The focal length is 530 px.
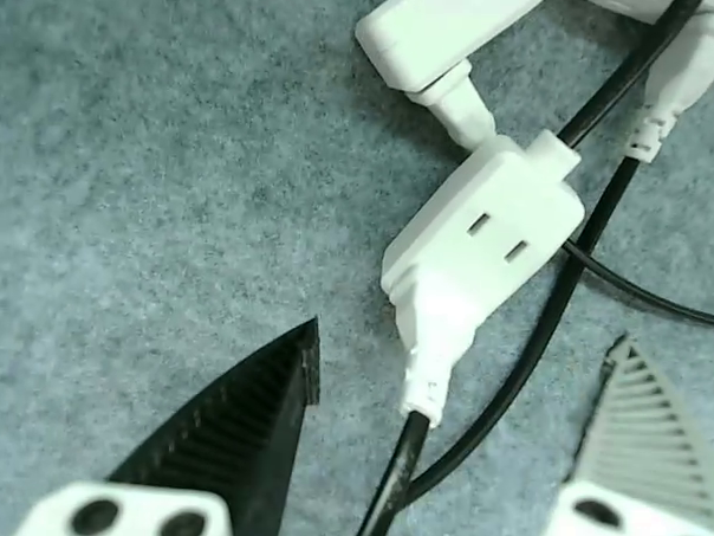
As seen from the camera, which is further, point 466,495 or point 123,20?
point 466,495

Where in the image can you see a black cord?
[551,321]

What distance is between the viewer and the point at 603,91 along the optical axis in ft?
0.411

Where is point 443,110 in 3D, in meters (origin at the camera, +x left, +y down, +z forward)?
(-0.021, -0.038, 0.130)

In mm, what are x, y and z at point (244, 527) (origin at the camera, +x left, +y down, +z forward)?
(16, 37, 77)

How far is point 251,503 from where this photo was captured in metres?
0.081

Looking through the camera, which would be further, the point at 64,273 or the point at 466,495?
the point at 466,495

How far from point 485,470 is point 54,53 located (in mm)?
171

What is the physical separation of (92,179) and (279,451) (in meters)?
0.091

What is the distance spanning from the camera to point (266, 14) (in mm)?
140

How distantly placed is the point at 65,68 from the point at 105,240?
0.149 feet

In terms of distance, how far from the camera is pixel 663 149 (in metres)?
0.158

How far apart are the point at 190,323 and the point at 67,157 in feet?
0.180

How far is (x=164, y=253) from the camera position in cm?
14.8

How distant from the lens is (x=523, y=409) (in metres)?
0.168

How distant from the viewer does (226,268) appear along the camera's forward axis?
5.92 inches

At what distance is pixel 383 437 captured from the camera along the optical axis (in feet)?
0.542

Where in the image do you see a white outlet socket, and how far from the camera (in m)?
[491, 232], 0.129 m
